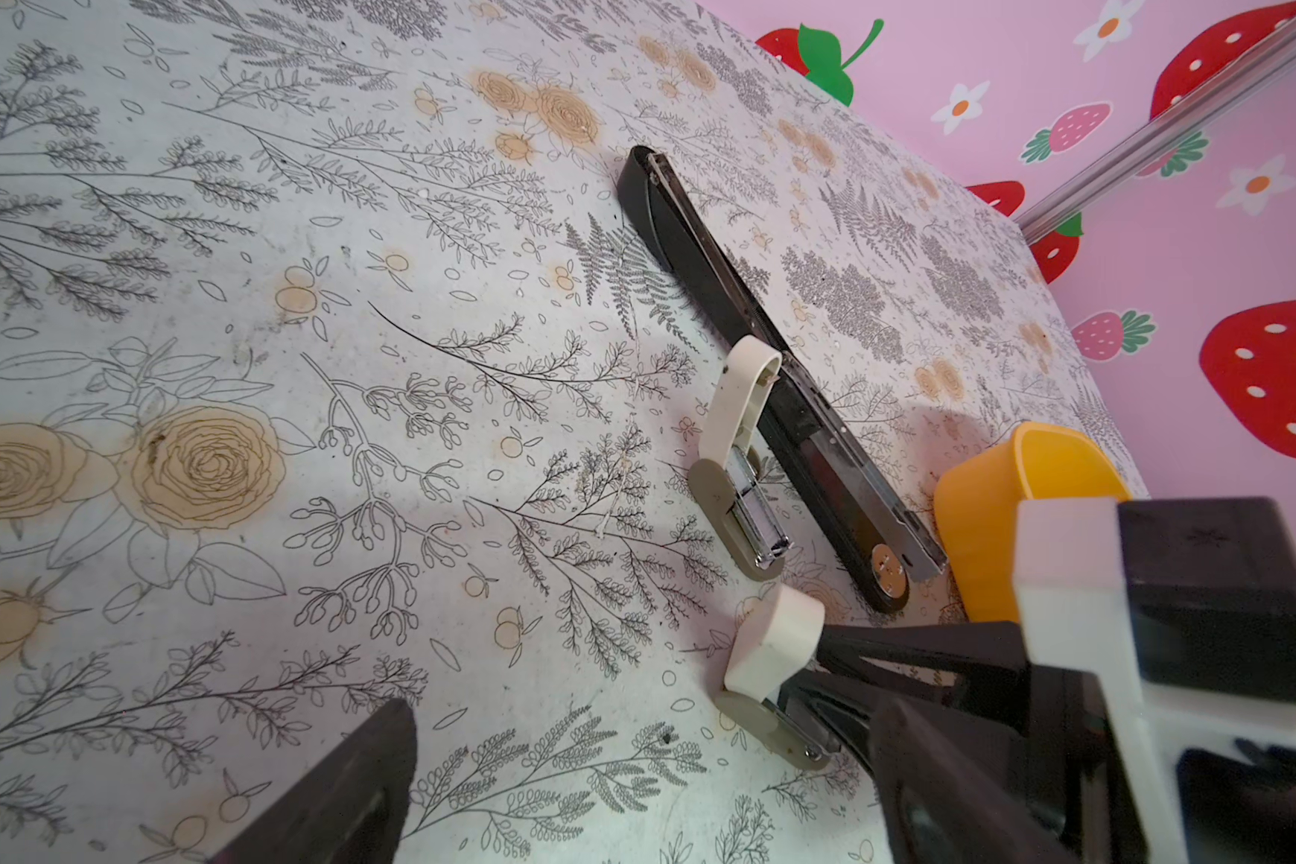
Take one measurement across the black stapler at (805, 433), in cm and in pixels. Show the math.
Real size ≈ 28.0 cm
Edges: (623, 169), (906, 578)
Apparent size = √((906 − 623)² + (578 − 169)²) = 497 px
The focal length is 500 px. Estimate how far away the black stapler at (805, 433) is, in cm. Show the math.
Distance from the camera = focal length × real size ÷ apparent size = 500 × 28.0 ÷ 497 = 28.2 cm
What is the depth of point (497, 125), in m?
0.279
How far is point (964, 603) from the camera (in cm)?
32.0
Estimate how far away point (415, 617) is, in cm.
17.1
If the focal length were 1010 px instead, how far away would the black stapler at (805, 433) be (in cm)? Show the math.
Distance from the camera = focal length × real size ÷ apparent size = 1010 × 28.0 ÷ 497 = 56.9 cm
